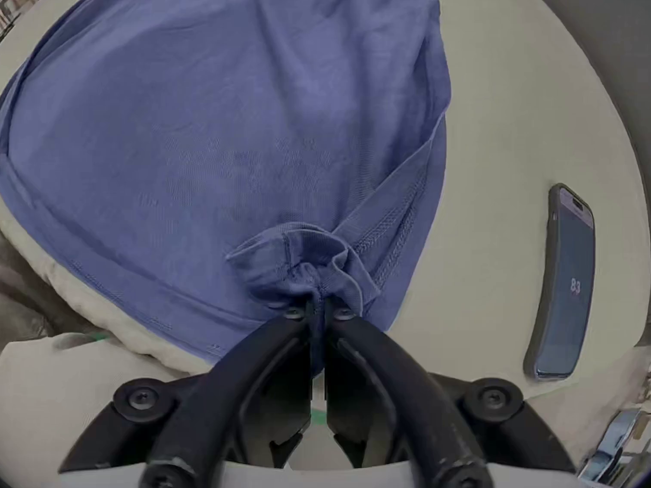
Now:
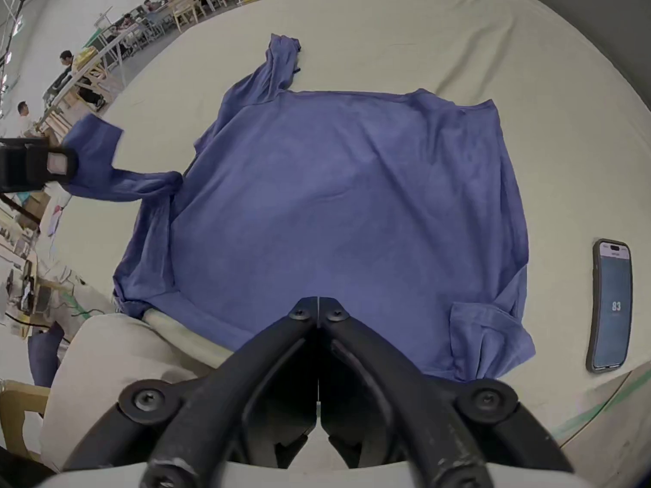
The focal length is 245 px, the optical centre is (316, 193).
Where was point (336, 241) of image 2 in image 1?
[155, 75]
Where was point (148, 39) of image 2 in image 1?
out of view
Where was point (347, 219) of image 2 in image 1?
[181, 52]
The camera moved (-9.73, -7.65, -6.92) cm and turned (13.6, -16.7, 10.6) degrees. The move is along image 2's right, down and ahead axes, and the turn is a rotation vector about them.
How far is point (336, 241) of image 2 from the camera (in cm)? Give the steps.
Same point in image 1: (155, 75)
Lens distortion: too large to triangulate
Depth by eye ≈ 24.7 cm
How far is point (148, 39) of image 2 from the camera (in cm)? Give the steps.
Same point in image 1: out of view, so can't triangulate
Depth by eye ≈ 454.2 cm
